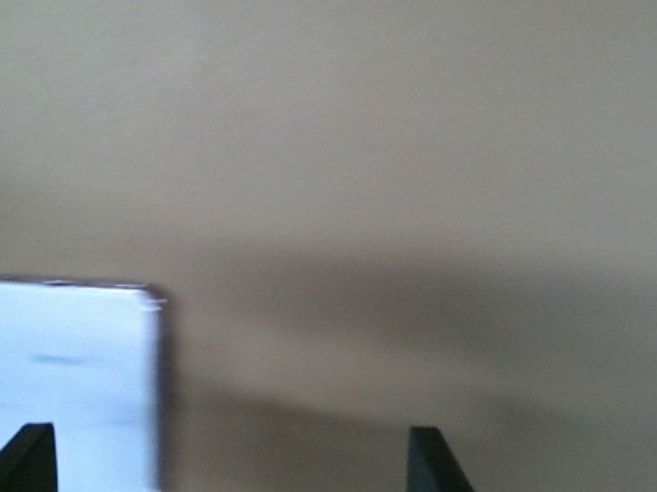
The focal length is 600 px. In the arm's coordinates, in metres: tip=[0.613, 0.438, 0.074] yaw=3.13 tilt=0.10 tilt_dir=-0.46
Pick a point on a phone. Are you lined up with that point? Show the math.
Phone: pixel (67, 386)
Going straight down, the gripper lands at: (265, 360)
Offset right in the image ≈ -0.075 m
Offset up in the image ≈ -0.006 m
Image right, in the arm's axes = (cos(yaw), sin(yaw)) = (cos(3.13), sin(3.13)) = (-1.000, 0.012)
Image up, in the arm's axes = (-sin(yaw), cos(yaw)) = (-0.012, -1.000)
Move = offset right × image right + offset up × image up = -0.075 × (-1.000, 0.012) + (-0.006) × (-0.012, -1.000) = (0.075, 0.005) m
Target = tip + move = (0.613, 0.438) + (0.075, 0.005) = (0.688, 0.443) m
Distance to move = √(0.075² + 0.005²) = 0.075 m
Lined up (within 0.02 m)? 0.075 ≥ 0.02, so no
